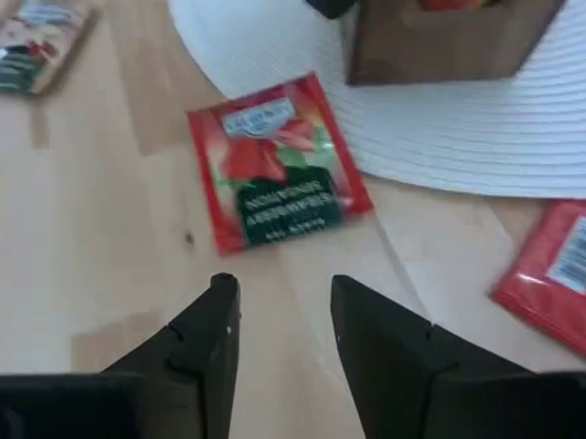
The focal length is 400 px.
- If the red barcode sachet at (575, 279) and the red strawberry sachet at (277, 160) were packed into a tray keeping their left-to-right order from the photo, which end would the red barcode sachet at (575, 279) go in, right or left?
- right
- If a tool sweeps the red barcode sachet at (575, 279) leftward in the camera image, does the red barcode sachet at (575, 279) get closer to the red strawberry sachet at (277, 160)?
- yes
